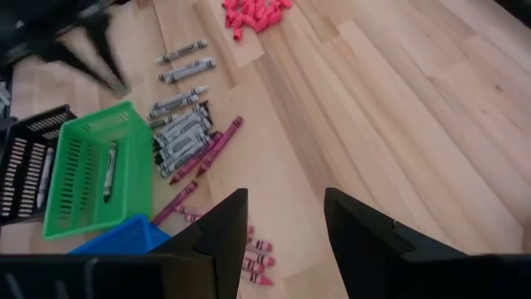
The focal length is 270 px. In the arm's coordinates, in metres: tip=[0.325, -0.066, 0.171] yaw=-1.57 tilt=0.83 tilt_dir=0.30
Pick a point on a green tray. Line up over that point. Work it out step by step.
Green tray: pixel (83, 169)
Spot straight below the gripper: (329, 242)
Error right in the image ≈ -0.315 m
Error up in the image ≈ 0.099 m
Image right, in the arm's axes = (cos(yaw), sin(yaw)) = (cos(-1.57), sin(-1.57)) = (0.001, -1.000)
Image up, in the arm's axes = (-sin(yaw), cos(yaw)) = (1.000, 0.001)
Move = error right × image right + error up × image up = -0.315 × (0.001, -1.000) + 0.099 × (1.000, 0.001) = (0.099, 0.315) m
New position = tip + move = (0.325, -0.066) + (0.099, 0.315) = (0.424, 0.249) m
Length of the move = √(0.099² + 0.315²) = 0.330 m
Already lined up (within 0.02 m)? 0.330 ≥ 0.02, so no
